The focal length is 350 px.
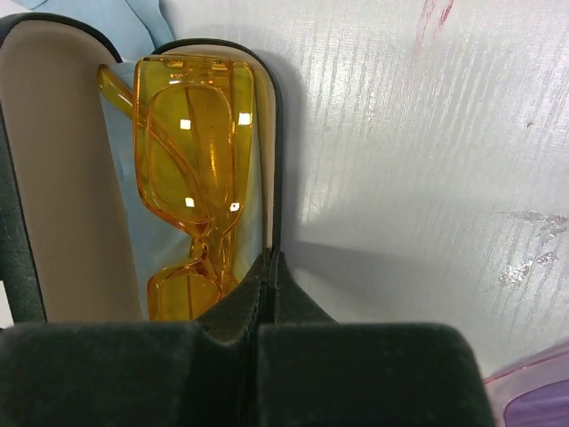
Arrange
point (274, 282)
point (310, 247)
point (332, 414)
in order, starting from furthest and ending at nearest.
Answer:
1. point (310, 247)
2. point (274, 282)
3. point (332, 414)

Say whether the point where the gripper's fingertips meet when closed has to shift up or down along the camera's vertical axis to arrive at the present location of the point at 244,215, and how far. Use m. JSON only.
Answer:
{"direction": "up", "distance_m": 0.020}

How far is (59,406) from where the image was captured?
2.9cm

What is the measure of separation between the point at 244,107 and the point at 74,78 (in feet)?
0.22

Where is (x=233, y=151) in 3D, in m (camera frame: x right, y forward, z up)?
(-0.020, 0.131, 0.024)

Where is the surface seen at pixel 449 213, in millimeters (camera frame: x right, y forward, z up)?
(58, 125, 1)

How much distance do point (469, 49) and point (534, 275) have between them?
0.08m

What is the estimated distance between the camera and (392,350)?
0.03 metres

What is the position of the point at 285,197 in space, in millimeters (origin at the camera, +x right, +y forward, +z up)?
(0, 150, 8)

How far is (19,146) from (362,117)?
119mm

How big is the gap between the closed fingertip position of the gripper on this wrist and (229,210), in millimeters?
29

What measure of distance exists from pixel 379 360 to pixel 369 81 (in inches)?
4.43

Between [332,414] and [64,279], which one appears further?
[64,279]

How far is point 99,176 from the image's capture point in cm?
14.5

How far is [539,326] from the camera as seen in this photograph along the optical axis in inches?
4.81

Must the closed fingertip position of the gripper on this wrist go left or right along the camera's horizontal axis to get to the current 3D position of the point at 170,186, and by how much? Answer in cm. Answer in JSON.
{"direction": "left", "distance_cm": 4.0}

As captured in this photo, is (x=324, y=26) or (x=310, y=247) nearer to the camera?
(x=324, y=26)

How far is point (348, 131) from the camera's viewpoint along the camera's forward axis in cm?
13.2

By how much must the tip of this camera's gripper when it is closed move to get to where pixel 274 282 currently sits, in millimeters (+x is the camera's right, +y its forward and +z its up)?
(2, -40, -1)

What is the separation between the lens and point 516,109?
108 millimetres

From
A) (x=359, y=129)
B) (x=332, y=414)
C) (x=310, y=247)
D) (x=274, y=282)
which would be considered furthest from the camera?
(x=310, y=247)

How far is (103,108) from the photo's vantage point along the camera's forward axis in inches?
5.57

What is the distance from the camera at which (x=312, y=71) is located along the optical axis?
0.13 meters

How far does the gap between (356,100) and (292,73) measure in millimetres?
27

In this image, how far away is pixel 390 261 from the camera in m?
0.14

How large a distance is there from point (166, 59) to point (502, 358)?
0.549 ft

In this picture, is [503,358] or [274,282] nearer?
[274,282]
